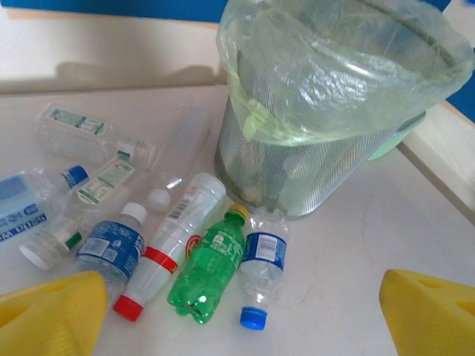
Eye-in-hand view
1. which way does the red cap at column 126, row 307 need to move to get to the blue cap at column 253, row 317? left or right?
right
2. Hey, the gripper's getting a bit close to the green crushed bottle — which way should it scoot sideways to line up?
left
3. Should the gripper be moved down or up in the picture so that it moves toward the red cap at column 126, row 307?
down
